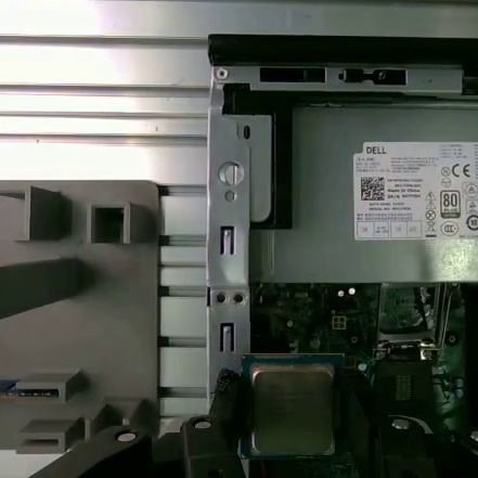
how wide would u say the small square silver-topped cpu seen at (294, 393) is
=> About 27 mm.
